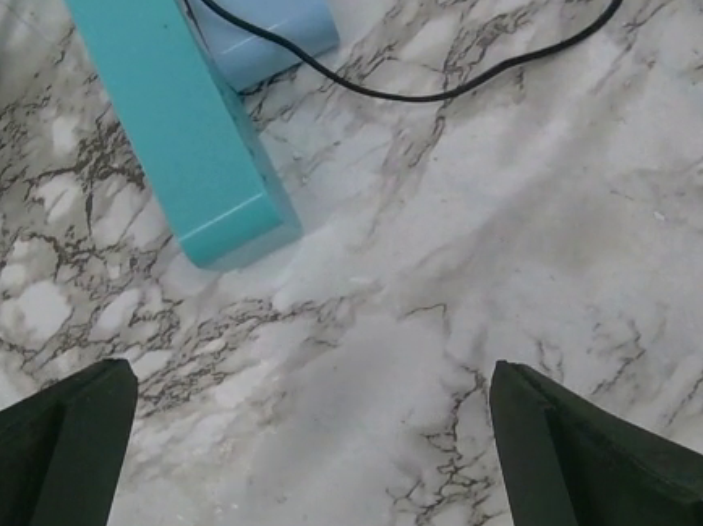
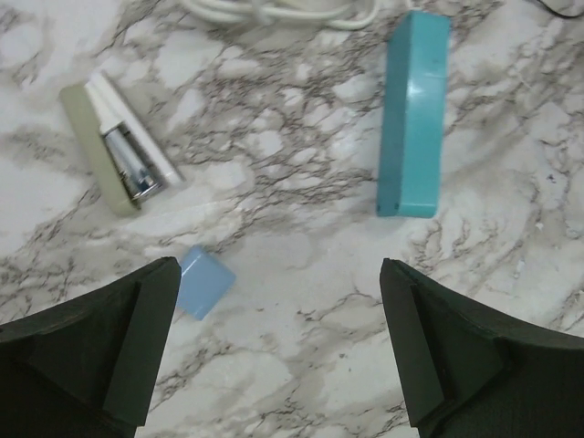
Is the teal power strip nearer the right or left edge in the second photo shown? right
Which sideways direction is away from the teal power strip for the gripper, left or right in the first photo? right
